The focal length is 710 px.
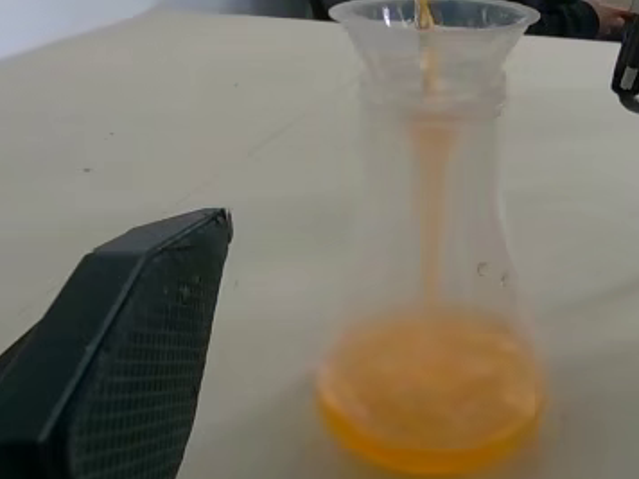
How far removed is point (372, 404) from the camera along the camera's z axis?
253 mm

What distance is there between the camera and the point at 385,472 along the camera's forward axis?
24.1cm

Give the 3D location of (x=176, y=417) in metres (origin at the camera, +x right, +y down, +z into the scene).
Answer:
(-0.015, 0.020, 0.083)

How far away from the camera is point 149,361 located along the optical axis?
0.248ft

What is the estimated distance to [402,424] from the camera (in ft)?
0.80

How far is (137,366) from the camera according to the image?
0.239ft

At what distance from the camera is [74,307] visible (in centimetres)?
7.2

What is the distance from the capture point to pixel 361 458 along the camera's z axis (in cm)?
24.7

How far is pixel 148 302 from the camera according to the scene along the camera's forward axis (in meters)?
0.07

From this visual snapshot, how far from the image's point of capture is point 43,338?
0.07 m

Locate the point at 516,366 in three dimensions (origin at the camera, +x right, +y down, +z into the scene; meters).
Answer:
(0.075, 0.049, 0.266)
